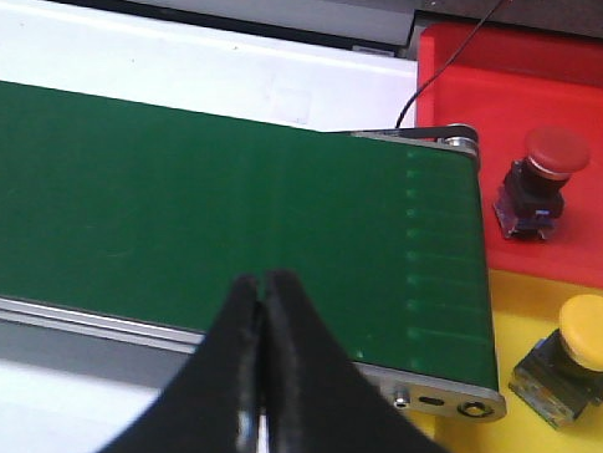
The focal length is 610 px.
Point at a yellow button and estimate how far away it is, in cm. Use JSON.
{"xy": [602, 335], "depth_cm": 29.1}
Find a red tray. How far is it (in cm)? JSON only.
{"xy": [516, 81], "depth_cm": 53.5}
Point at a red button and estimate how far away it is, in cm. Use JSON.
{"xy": [555, 148], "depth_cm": 37.3}
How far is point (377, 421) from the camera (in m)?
0.068
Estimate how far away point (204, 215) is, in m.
0.336
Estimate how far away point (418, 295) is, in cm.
30.8
